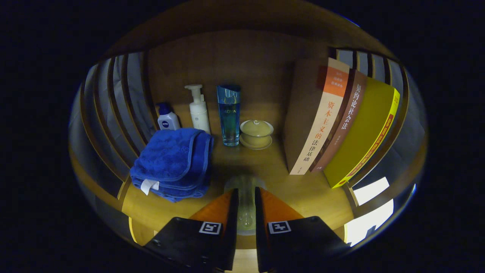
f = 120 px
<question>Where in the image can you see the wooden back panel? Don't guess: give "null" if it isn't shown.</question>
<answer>235,60</answer>
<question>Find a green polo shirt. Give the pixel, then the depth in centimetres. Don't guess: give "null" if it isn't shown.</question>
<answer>null</answer>
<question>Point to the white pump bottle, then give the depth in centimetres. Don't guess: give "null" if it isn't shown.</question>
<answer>198,110, 28.0 centimeters</answer>
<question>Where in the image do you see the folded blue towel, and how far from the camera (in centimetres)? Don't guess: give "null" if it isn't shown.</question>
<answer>172,163, 19.1 centimeters</answer>
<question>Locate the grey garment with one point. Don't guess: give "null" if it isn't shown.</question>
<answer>null</answer>
